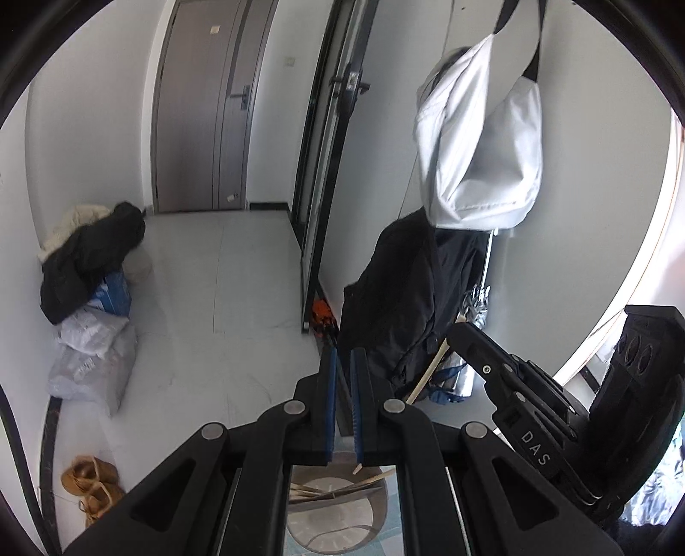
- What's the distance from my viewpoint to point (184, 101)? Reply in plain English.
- The camera is 1.36 metres from point (184, 101).
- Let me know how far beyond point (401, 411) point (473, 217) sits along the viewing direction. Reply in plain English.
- Approximately 0.21 metres.
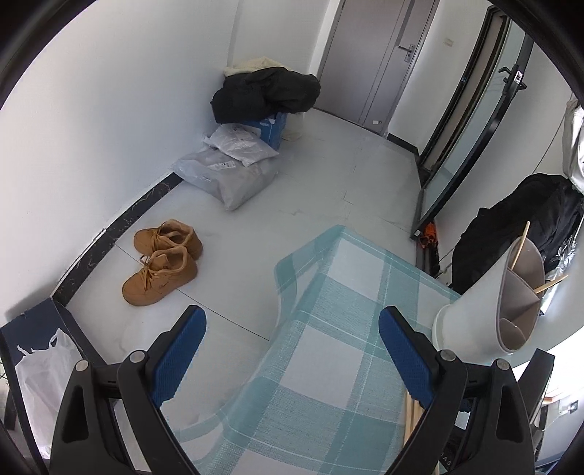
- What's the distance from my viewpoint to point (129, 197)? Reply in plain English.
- The camera is 0.67 metres from point (129, 197).
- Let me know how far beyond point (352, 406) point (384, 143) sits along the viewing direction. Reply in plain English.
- Approximately 1.70 metres.
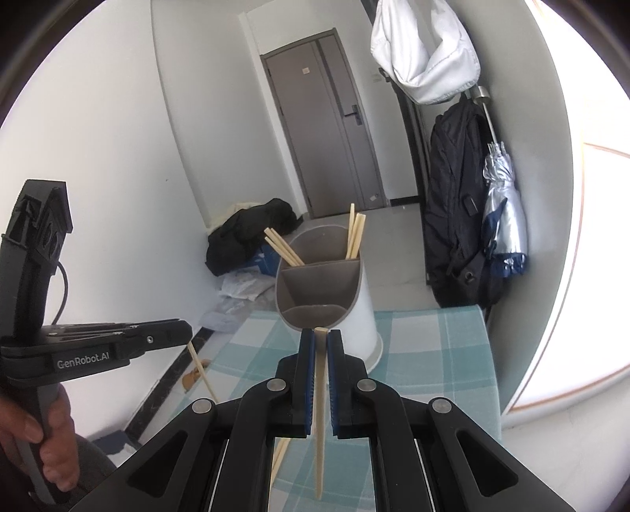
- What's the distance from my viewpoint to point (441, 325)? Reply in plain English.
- The camera is 0.33 metres from point (441, 325).
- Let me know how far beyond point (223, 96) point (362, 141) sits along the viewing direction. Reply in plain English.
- Approximately 0.70 metres.
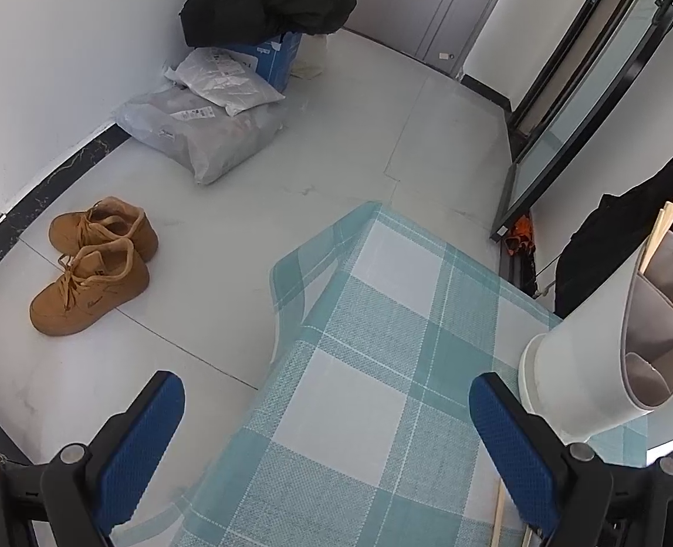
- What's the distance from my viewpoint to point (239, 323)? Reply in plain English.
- The camera is 0.69 metres from point (239, 323).
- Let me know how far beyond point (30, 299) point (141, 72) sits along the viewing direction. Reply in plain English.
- Approximately 0.23 metres.
